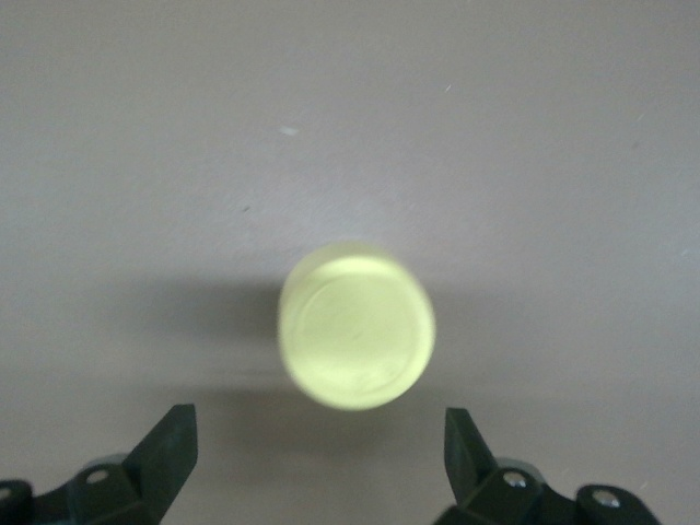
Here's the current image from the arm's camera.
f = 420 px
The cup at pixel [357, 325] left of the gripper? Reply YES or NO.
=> NO
